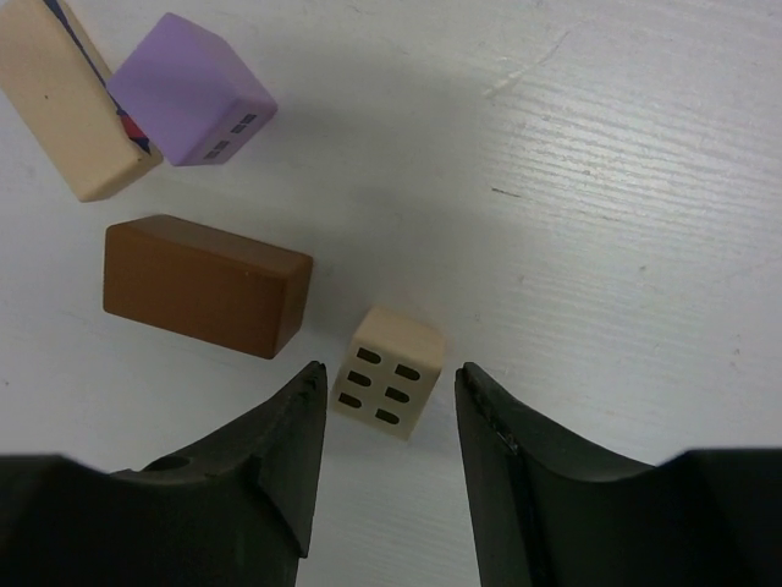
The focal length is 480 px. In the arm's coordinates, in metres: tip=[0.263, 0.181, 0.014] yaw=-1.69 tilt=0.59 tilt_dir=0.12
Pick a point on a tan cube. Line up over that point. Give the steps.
Tan cube: pixel (391, 388)
Where the gripper would land: (390, 371)
Gap right in the picture ≈ 0.000 m
Gap up in the picture ≈ -0.006 m
Picture right, in the arm's axes = (cos(yaw), sin(yaw)) = (cos(-1.69), sin(-1.69)) = (-0.119, -0.993)
Picture up, in the arm's axes = (-sin(yaw), cos(yaw)) = (0.993, -0.119)
Move = gap right * picture right + gap up * picture up = 0.000 * (-0.119, -0.993) + (-0.006) * (0.993, -0.119) = (-0.006, 0.001) m
Goal = tip + move = (0.263, 0.181) + (-0.006, 0.001) = (0.257, 0.182) m
Distance to move = sqrt((-0.006)^2 + 0.001^2) = 0.006 m
Lined up to begin with (within 0.02 m)? 0.006 < 0.02, so yes
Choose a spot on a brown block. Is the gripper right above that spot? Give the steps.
Brown block: pixel (202, 284)
Where the gripper would land: (390, 371)
Gap right in the picture ≈ -0.059 m
Gap up in the picture ≈ 0.027 m
Picture right, in the arm's axes = (cos(yaw), sin(yaw)) = (cos(-1.69), sin(-1.69)) = (-0.119, -0.993)
Picture up, in the arm's axes = (-sin(yaw), cos(yaw)) = (0.993, -0.119)
Move = gap right * picture right + gap up * picture up = -0.059 * (-0.119, -0.993) + 0.027 * (0.993, -0.119) = (0.034, 0.055) m
Goal = tip + move = (0.263, 0.181) + (0.034, 0.055) = (0.297, 0.236) m
Distance to move = sqrt(0.034^2 + 0.055^2) = 0.065 m
Lined up (within 0.02 m)? 0.065 >= 0.02, so no
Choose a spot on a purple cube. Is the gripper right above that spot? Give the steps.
Purple cube: pixel (188, 88)
Where the gripper would land: (390, 371)
Gap right in the picture ≈ -0.055 m
Gap up in the picture ≈ 0.083 m
Picture right, in the arm's axes = (cos(yaw), sin(yaw)) = (cos(-1.69), sin(-1.69)) = (-0.119, -0.993)
Picture up, in the arm's axes = (-sin(yaw), cos(yaw)) = (0.993, -0.119)
Move = gap right * picture right + gap up * picture up = -0.055 * (-0.119, -0.993) + 0.083 * (0.993, -0.119) = (0.089, 0.045) m
Goal = tip + move = (0.263, 0.181) + (0.089, 0.045) = (0.352, 0.226) m
Distance to move = sqrt(0.089^2 + 0.045^2) = 0.100 m
Lined up (within 0.02 m)? 0.100 >= 0.02, so no
